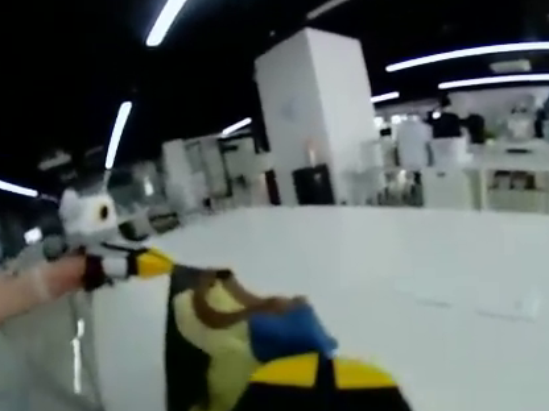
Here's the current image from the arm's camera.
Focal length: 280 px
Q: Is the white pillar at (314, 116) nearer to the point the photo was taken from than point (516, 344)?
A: no
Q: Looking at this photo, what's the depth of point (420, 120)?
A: 2.19 m
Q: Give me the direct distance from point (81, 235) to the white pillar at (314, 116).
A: 2.90 m
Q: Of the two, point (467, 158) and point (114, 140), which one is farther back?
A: point (114, 140)
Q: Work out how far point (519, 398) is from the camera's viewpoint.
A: 0.16 m
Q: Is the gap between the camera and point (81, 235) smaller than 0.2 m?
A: no
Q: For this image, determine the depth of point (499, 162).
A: 1.77 m
